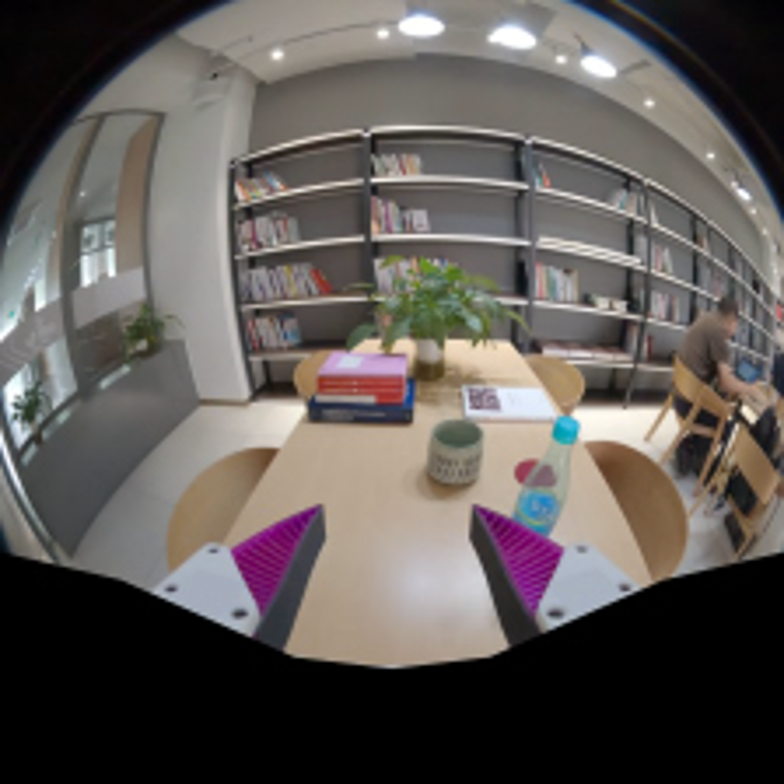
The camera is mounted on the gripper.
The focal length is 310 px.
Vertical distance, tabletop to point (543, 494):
143mm.
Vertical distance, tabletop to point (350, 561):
0mm.
